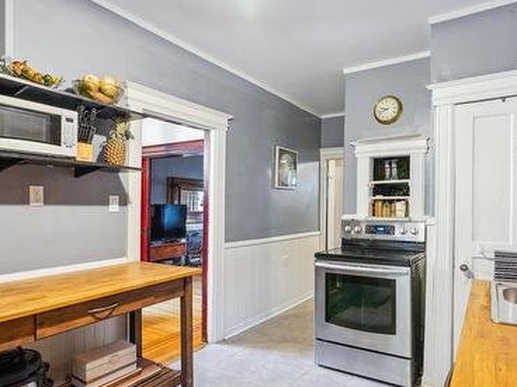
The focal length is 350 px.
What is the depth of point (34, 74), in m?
1.70
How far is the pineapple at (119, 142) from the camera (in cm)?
216.2
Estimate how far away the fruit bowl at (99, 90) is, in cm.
200.4
